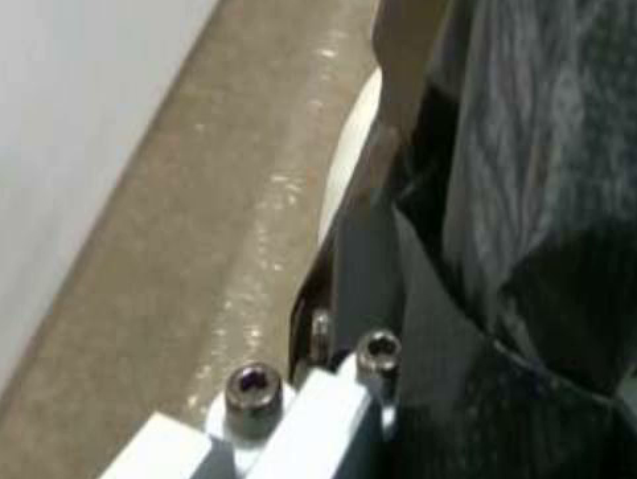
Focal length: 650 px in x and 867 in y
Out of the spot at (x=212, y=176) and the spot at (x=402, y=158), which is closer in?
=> It looks like the spot at (x=402, y=158) is nearer.
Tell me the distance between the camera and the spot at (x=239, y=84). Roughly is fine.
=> I'd say 0.76 m.
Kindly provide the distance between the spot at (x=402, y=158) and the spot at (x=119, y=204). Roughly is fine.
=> My estimate is 0.58 m.
